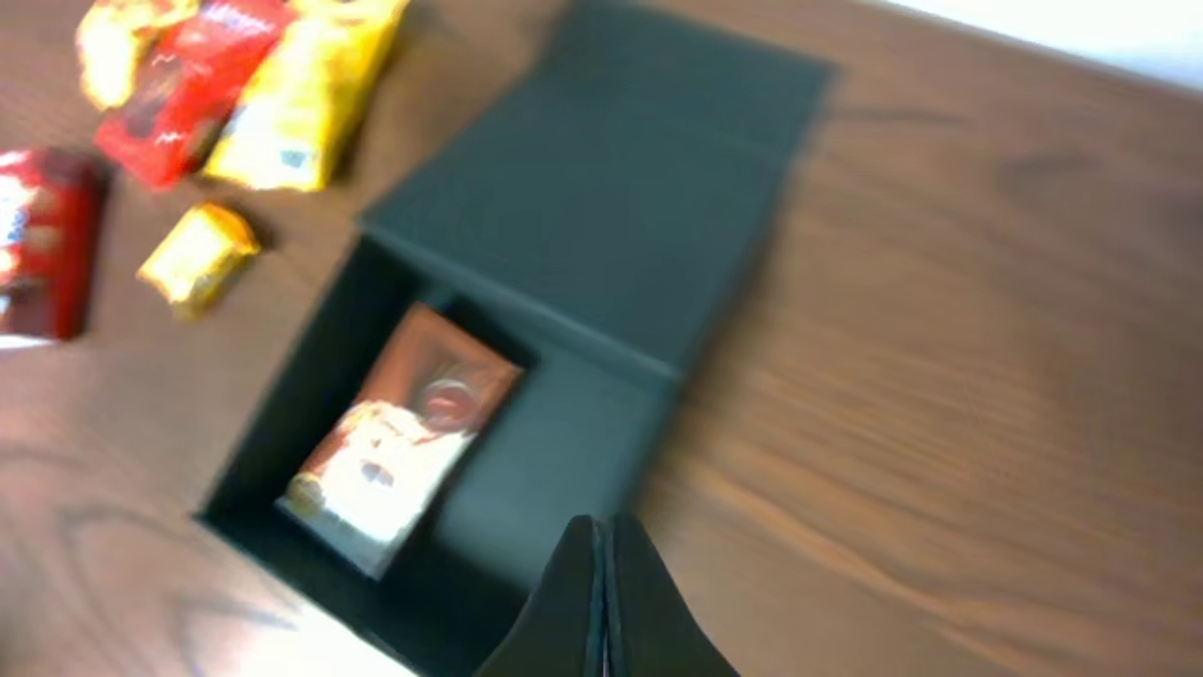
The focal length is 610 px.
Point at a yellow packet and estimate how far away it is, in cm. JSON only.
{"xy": [297, 113], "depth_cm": 42.1}
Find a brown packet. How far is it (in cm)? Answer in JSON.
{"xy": [358, 497], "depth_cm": 35.6}
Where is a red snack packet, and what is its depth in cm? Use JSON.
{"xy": [47, 175], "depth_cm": 43.8}
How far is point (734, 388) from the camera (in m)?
0.367
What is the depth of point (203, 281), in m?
0.421
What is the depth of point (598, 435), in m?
0.373
